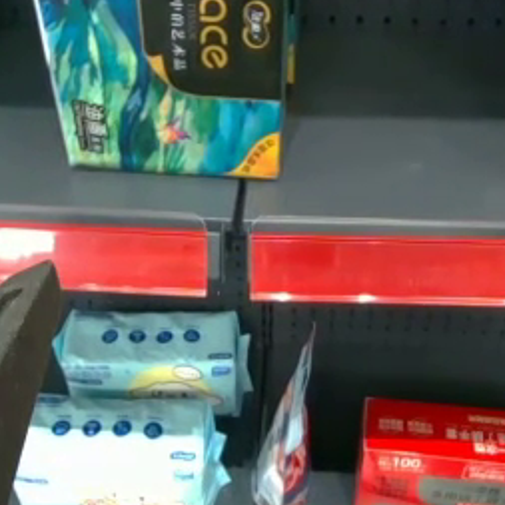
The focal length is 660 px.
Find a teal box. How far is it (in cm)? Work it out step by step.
Location: (164, 10)
Edge pixels: (48, 59), (288, 59)
Size in pixels = 288 − 48 = 240 px
True size ≈ 13.7 cm
Distance from the camera = focal length × true size / size in pixels = 660 × 13.7 / 240 = 37.7 cm
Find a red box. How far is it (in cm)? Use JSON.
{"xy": [488, 470], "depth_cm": 62.1}
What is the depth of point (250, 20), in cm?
35.4
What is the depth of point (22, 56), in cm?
55.8
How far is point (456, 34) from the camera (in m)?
0.589
